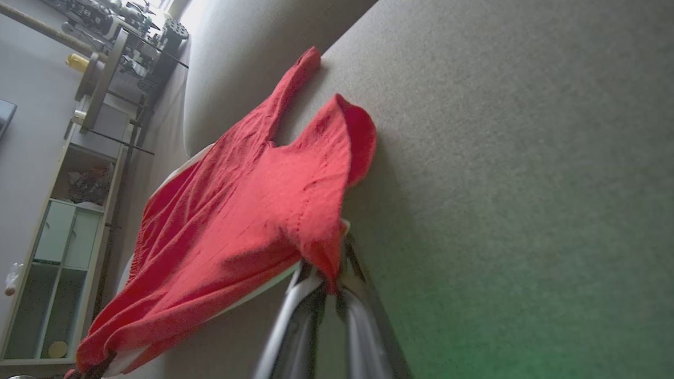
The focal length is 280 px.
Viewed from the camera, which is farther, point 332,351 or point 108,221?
point 108,221

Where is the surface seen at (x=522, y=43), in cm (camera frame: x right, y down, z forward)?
(7.7, -6.1, 12.3)

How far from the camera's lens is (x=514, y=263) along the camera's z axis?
0.312 feet

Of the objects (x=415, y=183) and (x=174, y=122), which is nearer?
(x=415, y=183)

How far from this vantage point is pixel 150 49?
8.124 feet

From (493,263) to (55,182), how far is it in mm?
2686

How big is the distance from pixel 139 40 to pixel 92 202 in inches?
56.73

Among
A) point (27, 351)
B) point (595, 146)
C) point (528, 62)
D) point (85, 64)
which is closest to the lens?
point (595, 146)

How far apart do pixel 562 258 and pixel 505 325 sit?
0.03 metres

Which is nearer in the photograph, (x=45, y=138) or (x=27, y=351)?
(x=27, y=351)

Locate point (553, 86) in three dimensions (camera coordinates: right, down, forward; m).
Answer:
(0.080, -0.038, 0.108)

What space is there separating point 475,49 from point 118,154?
109.78 inches

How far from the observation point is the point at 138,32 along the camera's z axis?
7.534 feet

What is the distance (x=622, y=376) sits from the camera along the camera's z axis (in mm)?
69

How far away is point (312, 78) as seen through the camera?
0.23 meters

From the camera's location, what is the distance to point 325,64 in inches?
8.91

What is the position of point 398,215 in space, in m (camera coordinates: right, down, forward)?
(0.029, 0.012, 0.131)

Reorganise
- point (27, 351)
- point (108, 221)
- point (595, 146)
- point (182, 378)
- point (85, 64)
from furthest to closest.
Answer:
1. point (85, 64)
2. point (108, 221)
3. point (27, 351)
4. point (182, 378)
5. point (595, 146)

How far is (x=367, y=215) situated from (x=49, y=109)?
3.40m

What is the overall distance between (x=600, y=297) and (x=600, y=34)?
9.3 centimetres

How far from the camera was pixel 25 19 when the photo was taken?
228.1 cm

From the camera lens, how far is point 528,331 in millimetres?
86

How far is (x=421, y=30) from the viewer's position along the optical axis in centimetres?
16.8
